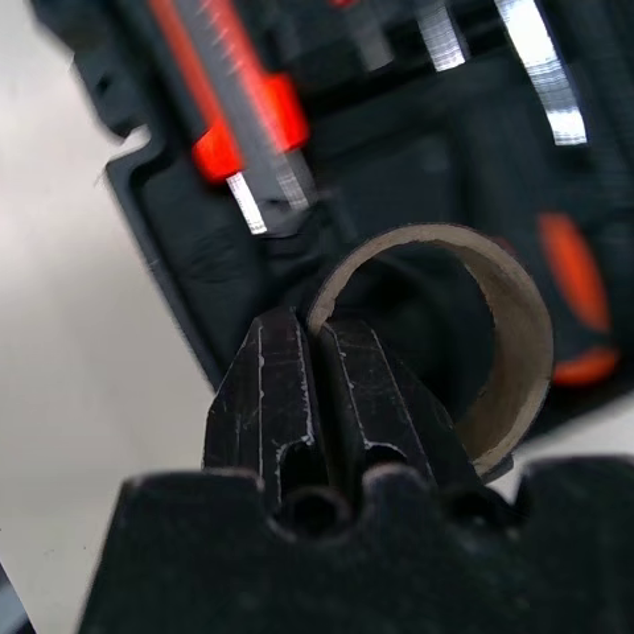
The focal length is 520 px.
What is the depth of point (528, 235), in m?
0.129
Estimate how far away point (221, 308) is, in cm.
13.4
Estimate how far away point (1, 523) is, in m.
0.153
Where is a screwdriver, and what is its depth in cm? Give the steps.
Position in the image: (239, 108)
Edge pixels: (188, 128), (294, 90)
Apparent size = sqrt((294 - 188)^2 + (128 - 90)^2) = 113 px
Actual size: about 3.0 cm
Distance from the camera = focal length * actual size / apparent size = 520 * 3.0 / 113 = 13.8 cm
